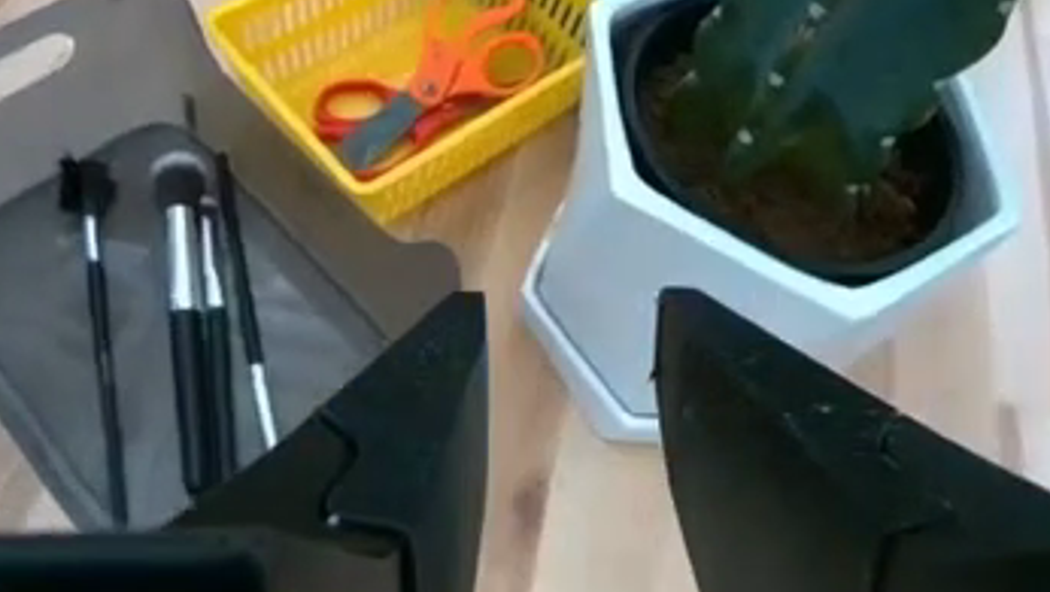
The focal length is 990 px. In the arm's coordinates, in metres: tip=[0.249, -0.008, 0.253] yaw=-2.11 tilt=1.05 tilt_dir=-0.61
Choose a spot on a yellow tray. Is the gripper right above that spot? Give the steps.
Yellow tray: pixel (323, 25)
Where the gripper would land: below the picture
Gap right in the picture ~ -0.063 m
Gap up in the picture ~ 0.284 m
Picture right, in the arm's axes = (cos(yaw), sin(yaw)) = (cos(-2.11), sin(-2.11)) = (-0.513, -0.858)
Picture up, in the arm's axes = (-sin(yaw), cos(yaw)) = (0.858, -0.513)
Move = gap right * picture right + gap up * picture up = -0.063 * (-0.513, -0.858) + 0.284 * (0.858, -0.513) = (0.276, -0.092) m
New position = tip + move = (0.249, -0.008) + (0.276, -0.092) = (0.525, -0.100) m
Length of the move = sqrt(0.276**2 + (-0.092)**2) = 0.291 m
Lined up (within 0.02 m)? 0.291 >= 0.02, so no
